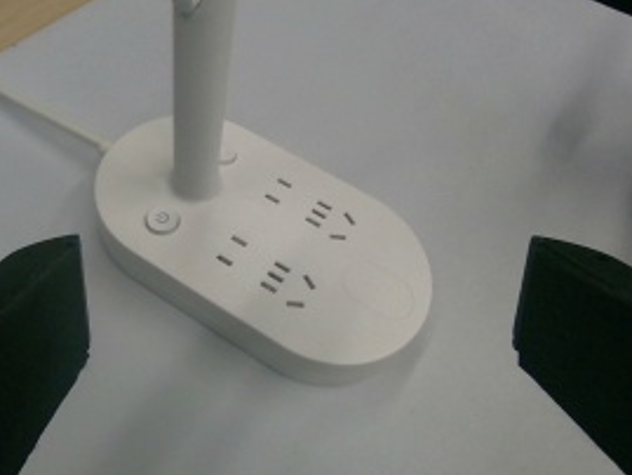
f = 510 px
[request] farther from camera: the point at column 160, row 222 than the surface at column 132, row 3?
[reply] Nope.
[request] What's the range from the camera to the surface at column 485, row 111? In cm, please. Roughly is fine. Number only.
[reply] 38
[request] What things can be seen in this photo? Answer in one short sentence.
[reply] A white power strip base with outlets, buttons, an upright post and a cord sits on a pale surface, with two dark gripper fingers at the edges.
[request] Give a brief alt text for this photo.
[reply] White outlet base between dark gripper fingers
[request] farther from camera: the thin post at column 198, row 74 or the surface at column 299, row 429?
[reply] surface at column 299, row 429
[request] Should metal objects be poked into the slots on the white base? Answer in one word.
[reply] No
